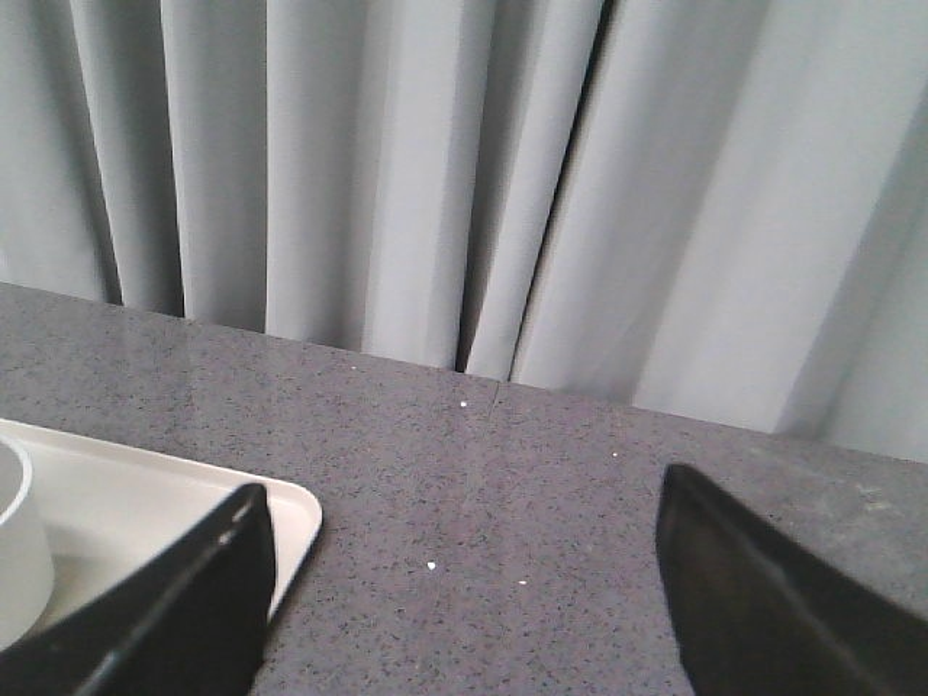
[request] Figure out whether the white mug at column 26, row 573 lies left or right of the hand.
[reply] left
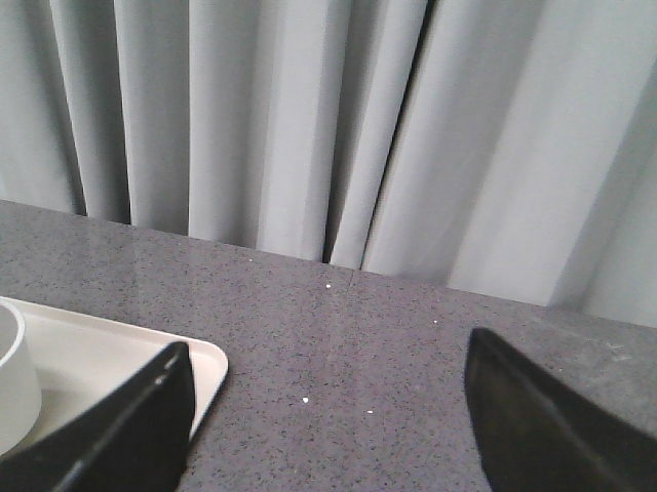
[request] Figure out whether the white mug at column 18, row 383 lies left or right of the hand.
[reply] left
